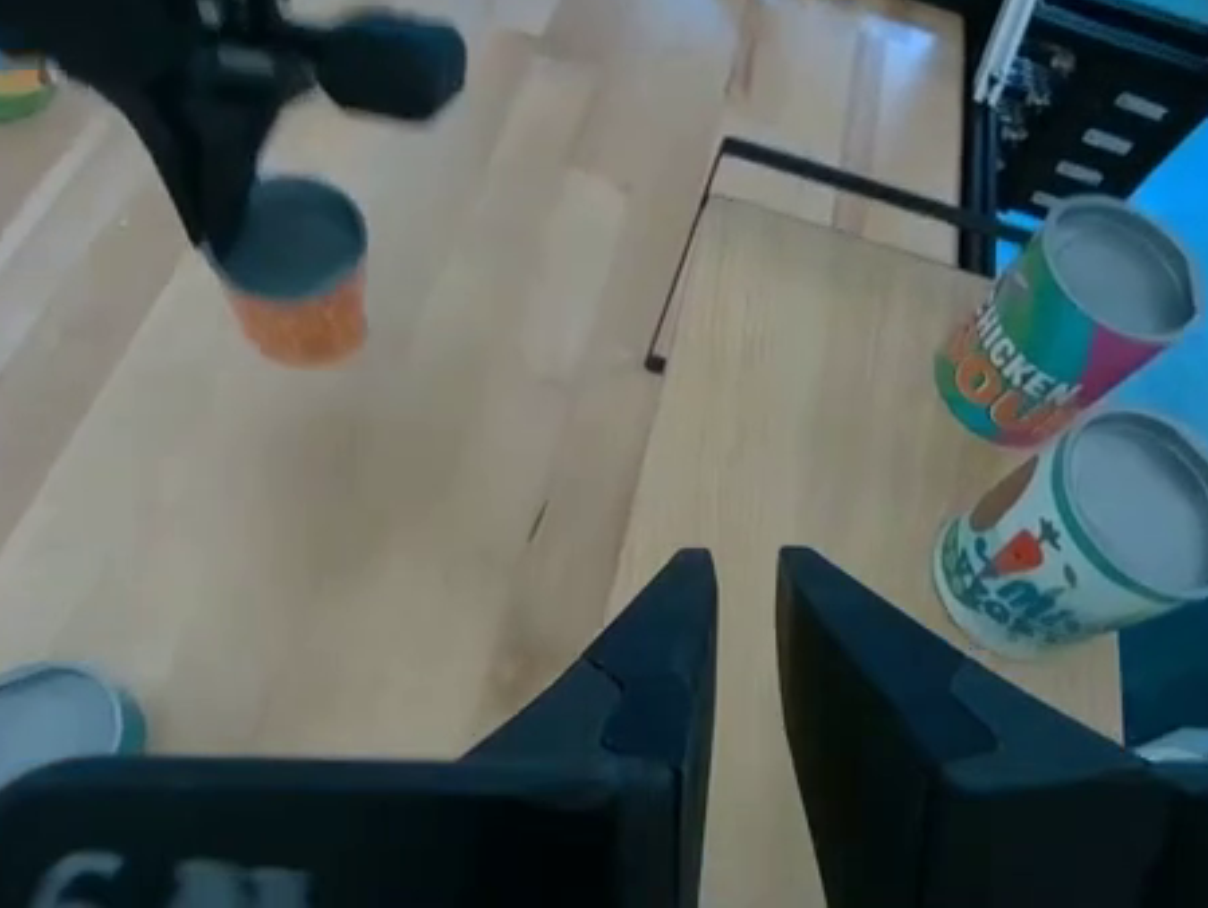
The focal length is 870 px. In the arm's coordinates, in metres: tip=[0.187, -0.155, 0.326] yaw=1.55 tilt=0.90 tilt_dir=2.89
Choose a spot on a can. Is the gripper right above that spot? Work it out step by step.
Can: pixel (1091, 304)
Spot straight below the gripper: (473, 830)
Gap right in the picture ≈ 0.178 m
Gap up in the picture ≈ 0.155 m
Picture right, in the arm's axes = (cos(yaw), sin(yaw)) = (cos(1.55), sin(1.55)) = (0.021, 1.000)
Picture up, in the arm's axes = (-sin(yaw), cos(yaw)) = (-1.000, 0.021)
Move = gap right × picture right + gap up × picture up = 0.178 × (0.021, 1.000) + 0.155 × (-1.000, 0.021) = (-0.151, 0.181) m
Goal = tip + move = (0.187, -0.155) + (-0.151, 0.181) = (0.036, 0.026) m
Distance to move = √((-0.151)² + 0.181²) = 0.236 m
Lined up (within 0.02 m)? 0.236 ≥ 0.02, so no
